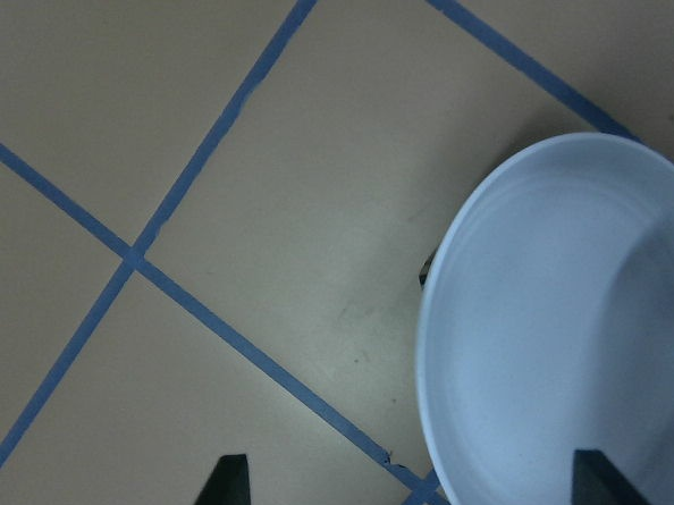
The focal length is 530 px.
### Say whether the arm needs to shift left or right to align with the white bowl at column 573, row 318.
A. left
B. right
B. right

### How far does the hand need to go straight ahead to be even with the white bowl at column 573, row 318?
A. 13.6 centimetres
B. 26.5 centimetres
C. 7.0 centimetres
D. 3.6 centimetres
A. 13.6 centimetres

